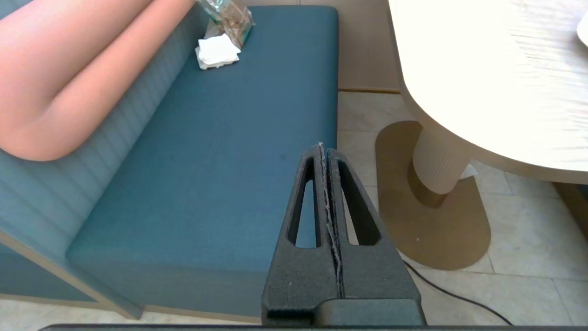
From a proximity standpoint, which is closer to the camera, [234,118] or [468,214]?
[234,118]

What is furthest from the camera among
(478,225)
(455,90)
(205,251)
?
(478,225)

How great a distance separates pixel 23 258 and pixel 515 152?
89.0 centimetres

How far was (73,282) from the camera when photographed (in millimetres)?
681

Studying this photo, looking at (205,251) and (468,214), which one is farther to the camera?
(468,214)

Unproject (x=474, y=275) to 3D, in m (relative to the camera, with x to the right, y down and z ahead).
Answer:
(0.578, 0.352, 0.963)

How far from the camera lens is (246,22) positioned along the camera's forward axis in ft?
3.697

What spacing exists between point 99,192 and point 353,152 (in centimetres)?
95.3

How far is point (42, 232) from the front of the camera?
0.583 meters

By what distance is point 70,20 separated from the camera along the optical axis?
537mm

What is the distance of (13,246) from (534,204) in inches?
60.10

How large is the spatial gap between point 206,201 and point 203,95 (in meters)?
0.395

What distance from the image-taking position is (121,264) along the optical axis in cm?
61.5

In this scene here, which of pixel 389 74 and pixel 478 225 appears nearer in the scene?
pixel 478 225

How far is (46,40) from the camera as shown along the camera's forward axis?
497 mm

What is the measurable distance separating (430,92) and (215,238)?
0.465 m

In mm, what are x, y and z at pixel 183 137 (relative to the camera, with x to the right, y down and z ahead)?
(-291, -73, 798)

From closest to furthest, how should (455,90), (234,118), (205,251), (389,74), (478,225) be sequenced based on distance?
(455,90)
(205,251)
(234,118)
(478,225)
(389,74)

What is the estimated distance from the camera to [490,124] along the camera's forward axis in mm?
370

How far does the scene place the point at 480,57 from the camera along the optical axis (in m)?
0.464

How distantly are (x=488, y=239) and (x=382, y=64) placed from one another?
0.948 m

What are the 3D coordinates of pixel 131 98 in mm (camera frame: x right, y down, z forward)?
(-417, -172, 780)

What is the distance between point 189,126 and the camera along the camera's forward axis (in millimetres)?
826
